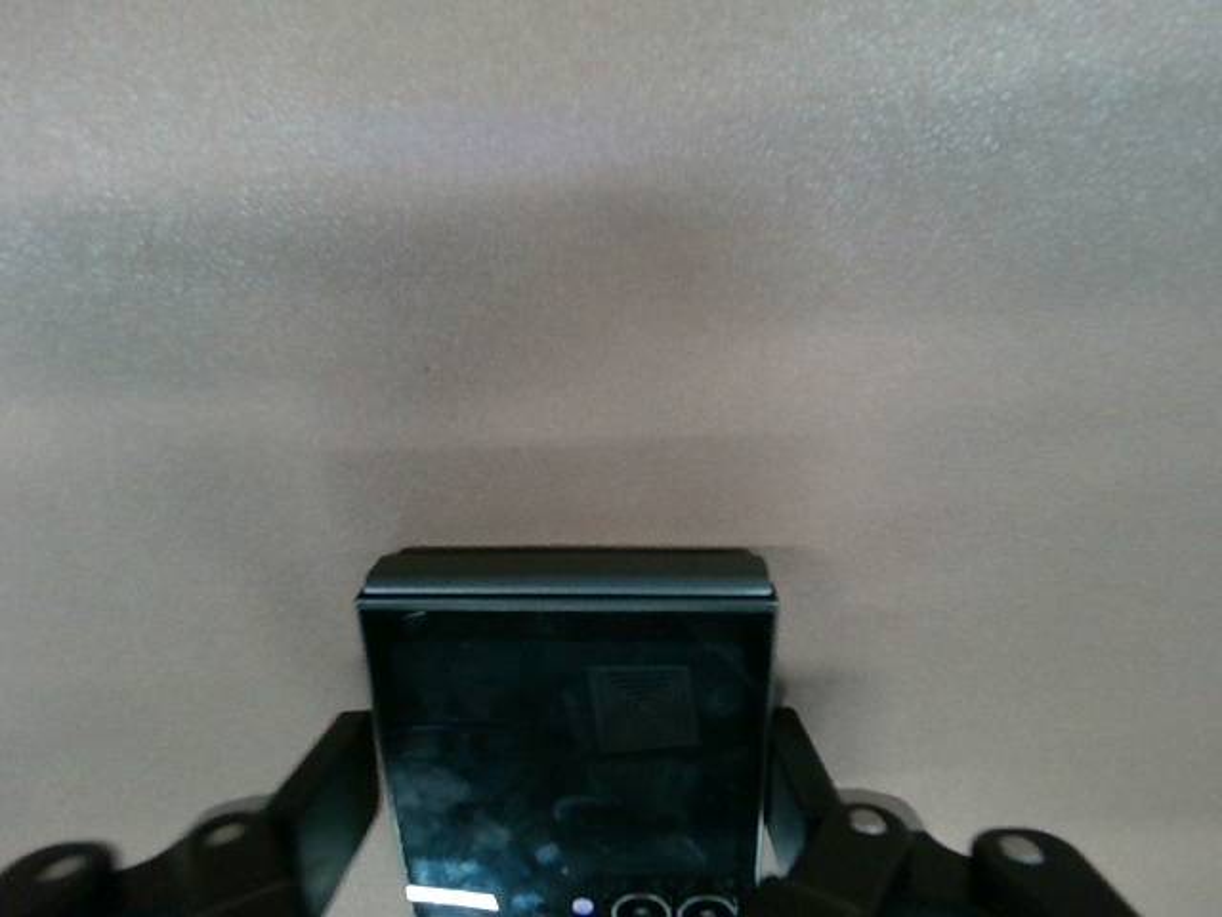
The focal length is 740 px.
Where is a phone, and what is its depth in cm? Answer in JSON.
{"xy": [575, 698], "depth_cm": 12.8}
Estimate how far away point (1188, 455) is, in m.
0.126
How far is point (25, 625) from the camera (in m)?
0.147
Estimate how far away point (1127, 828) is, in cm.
15.3
